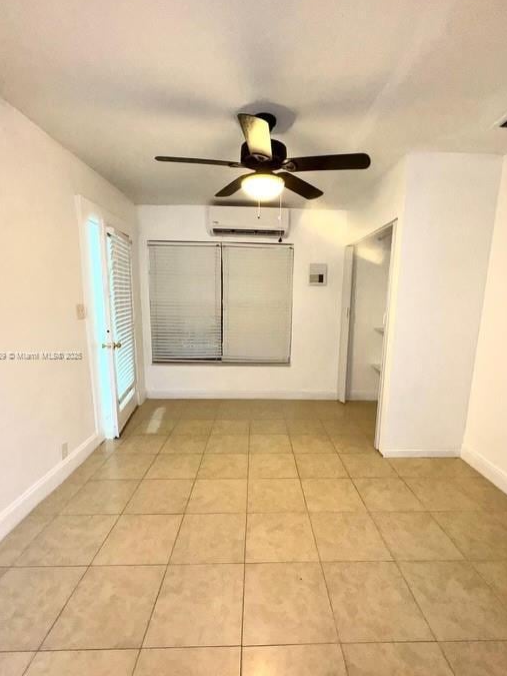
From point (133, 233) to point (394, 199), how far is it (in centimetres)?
285

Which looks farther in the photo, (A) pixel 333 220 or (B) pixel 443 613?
(A) pixel 333 220

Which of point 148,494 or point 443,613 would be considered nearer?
point 443,613

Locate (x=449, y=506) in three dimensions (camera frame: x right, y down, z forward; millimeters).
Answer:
(1338, 1151, 2112)

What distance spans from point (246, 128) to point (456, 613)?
246cm

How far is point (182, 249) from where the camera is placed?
414 centimetres

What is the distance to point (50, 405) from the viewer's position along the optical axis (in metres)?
2.33

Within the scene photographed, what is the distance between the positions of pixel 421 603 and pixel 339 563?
0.40m

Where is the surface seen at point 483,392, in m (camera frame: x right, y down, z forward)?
(1.86, 0.44, 2.54)

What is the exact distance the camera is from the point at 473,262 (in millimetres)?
2548

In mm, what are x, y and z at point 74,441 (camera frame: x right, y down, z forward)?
(-1424, 832, 2621)

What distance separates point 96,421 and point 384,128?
3.18 meters

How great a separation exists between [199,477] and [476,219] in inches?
115

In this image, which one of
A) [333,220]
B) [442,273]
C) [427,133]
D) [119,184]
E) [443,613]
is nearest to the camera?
[443,613]

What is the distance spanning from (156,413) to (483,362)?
331cm

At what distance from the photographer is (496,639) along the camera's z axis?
1.25m

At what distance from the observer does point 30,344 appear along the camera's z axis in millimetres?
2135

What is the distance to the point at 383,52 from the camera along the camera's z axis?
147 cm

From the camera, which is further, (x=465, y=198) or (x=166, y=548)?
(x=465, y=198)

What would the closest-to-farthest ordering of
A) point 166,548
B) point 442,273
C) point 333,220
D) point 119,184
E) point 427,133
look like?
1. point 166,548
2. point 427,133
3. point 442,273
4. point 119,184
5. point 333,220

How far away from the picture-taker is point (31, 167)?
7.14 ft

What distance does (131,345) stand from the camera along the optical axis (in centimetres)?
376

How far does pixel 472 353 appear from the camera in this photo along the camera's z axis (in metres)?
2.65
